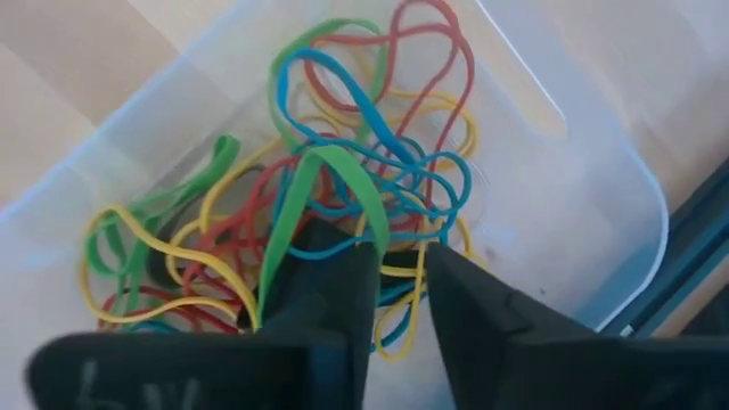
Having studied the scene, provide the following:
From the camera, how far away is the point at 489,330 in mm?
64

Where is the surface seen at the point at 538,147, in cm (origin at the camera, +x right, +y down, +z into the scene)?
(8.5, -2.8, 18.2)

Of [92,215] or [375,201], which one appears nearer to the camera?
[375,201]

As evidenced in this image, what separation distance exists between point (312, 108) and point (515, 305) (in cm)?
12.5

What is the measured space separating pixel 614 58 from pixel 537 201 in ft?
0.263

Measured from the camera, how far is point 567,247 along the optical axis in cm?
19.0

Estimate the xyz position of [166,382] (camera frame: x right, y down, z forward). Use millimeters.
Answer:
(-19, 17, 36)

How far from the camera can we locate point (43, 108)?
153 mm

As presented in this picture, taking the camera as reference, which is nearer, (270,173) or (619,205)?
(270,173)

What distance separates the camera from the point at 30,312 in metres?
0.160

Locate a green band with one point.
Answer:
(338, 160)

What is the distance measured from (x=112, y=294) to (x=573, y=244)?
0.221 m

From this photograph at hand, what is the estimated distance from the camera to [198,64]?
0.158 m

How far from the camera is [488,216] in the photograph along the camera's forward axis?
18.3 cm

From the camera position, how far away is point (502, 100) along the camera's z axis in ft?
0.583

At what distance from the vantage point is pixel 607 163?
0.617 feet

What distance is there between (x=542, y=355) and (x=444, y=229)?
0.109 m

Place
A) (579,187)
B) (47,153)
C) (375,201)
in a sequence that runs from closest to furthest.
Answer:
1. (375,201)
2. (47,153)
3. (579,187)
